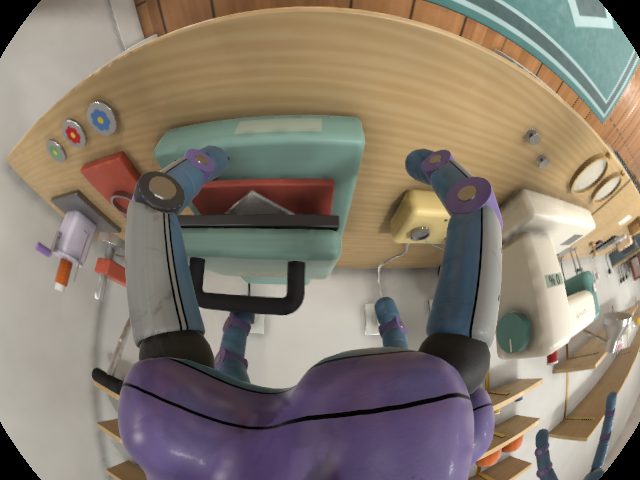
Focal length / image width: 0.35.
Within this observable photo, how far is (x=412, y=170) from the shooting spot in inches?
4.97

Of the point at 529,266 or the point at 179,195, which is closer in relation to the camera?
the point at 179,195

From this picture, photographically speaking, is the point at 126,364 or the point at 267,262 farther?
the point at 126,364

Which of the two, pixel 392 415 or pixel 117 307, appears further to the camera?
pixel 117 307

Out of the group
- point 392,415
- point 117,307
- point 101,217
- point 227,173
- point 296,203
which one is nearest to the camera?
point 392,415

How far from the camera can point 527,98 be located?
130mm

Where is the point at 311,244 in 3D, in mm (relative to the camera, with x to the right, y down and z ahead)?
(-7, 4, 183)

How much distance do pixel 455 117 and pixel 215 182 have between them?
26.8 cm

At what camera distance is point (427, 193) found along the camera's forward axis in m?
0.287

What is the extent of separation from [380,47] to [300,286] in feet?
0.711

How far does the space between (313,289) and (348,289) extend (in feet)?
0.305

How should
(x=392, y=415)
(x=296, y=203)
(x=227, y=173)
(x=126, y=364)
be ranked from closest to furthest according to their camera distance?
1. (x=392, y=415)
2. (x=227, y=173)
3. (x=296, y=203)
4. (x=126, y=364)

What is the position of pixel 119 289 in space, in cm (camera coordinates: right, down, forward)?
(-69.3, 17.1, 53.1)

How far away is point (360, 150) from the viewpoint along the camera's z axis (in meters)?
0.186

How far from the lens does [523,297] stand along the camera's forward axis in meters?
0.248

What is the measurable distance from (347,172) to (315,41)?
0.422 ft

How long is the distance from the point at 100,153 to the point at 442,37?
1.434 feet

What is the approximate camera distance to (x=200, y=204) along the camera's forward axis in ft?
0.785

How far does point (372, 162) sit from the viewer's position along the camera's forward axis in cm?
25.5

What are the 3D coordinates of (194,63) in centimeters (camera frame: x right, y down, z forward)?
(-11.2, -15.8, 13.1)

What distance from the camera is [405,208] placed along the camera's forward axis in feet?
0.984

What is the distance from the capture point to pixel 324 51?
0.447ft

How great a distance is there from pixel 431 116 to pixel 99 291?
0.488 metres
